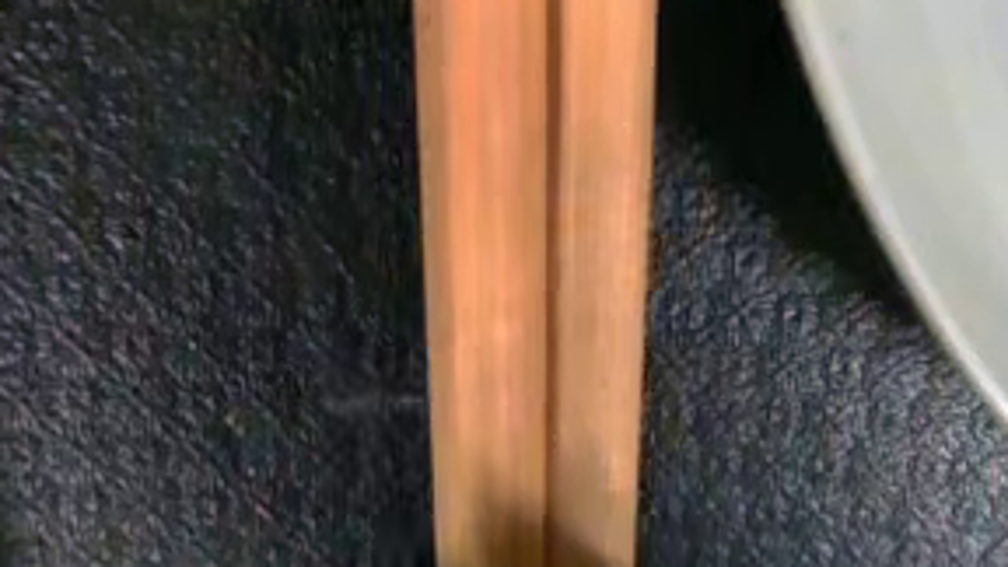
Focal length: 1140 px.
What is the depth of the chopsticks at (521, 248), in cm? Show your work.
True size: about 1.6 cm
Endpoints: (425, 248), (649, 248)
Size in the image = 649 - 425 = 224 px
Depth = focal length * true size / size in the image = 1140 * 1.6 / 224 = 8.1 cm
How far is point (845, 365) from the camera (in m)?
0.096
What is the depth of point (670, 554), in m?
0.100
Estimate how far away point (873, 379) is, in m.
0.097
